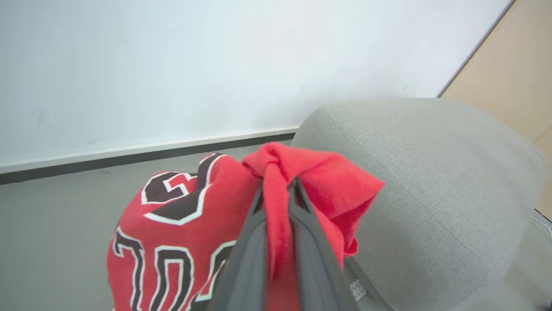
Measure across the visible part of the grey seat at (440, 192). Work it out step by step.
Actual span ≈ 50.0 cm
Endpoints: (387, 99), (491, 280)
Apparent span = √((491 - 387)² + (280 - 99)²) = 209 px
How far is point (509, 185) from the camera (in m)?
0.466
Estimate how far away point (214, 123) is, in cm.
72.4
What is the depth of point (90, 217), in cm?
52.1
